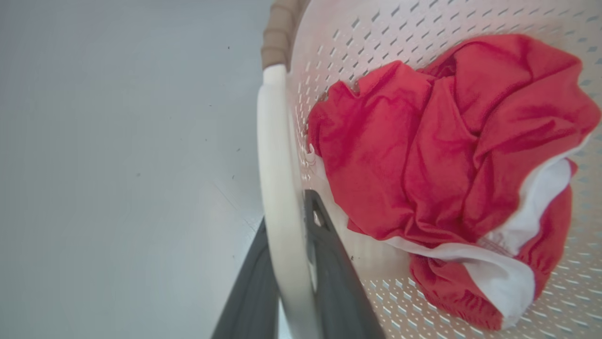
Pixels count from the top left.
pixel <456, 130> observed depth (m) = 0.174
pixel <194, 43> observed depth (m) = 0.233
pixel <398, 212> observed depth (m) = 0.192
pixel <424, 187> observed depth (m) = 0.189
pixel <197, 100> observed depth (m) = 0.234
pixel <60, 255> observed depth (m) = 0.223
